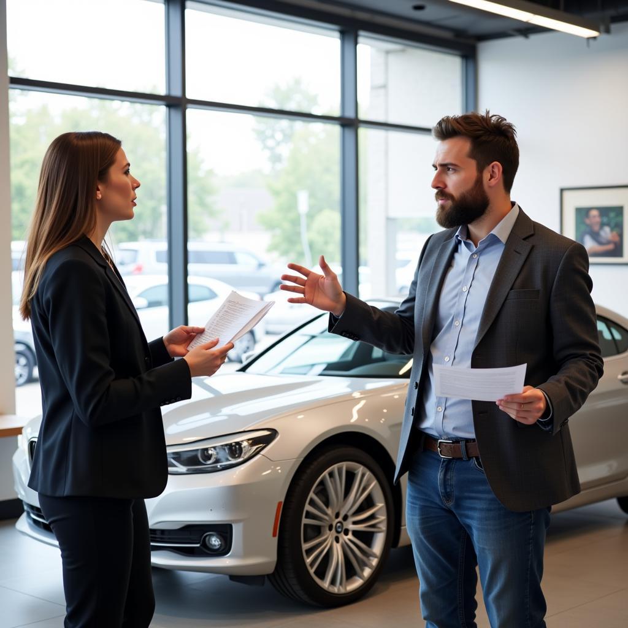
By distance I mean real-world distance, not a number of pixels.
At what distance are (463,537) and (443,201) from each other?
34.8 inches

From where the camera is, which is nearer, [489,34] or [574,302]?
[574,302]

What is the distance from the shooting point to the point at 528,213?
9203mm

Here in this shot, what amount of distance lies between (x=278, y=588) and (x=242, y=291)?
6.40 metres

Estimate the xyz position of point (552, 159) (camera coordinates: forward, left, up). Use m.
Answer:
(9.07, -2.29, 1.49)

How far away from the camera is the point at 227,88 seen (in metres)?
7.75

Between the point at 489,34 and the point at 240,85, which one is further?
the point at 489,34

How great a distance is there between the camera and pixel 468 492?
7.71ft

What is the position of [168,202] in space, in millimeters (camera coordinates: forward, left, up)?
(7207, 1110, 852)

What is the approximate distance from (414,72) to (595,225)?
2312mm

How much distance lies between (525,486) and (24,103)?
6.14m

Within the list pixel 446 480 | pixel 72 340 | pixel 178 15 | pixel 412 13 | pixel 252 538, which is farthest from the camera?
pixel 412 13

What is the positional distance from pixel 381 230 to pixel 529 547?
7509 mm

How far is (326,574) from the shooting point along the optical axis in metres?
3.79

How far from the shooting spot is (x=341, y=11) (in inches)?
321

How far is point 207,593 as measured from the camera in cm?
405

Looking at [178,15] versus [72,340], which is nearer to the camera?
[72,340]

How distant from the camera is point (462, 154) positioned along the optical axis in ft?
7.83

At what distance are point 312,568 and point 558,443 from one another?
5.45 ft

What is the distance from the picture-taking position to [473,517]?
7.68ft

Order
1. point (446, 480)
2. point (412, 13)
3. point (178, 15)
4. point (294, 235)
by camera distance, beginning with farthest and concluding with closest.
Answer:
point (294, 235), point (412, 13), point (178, 15), point (446, 480)

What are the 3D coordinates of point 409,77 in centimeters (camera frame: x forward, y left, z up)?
(921, -94, 231)

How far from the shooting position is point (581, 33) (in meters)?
7.66
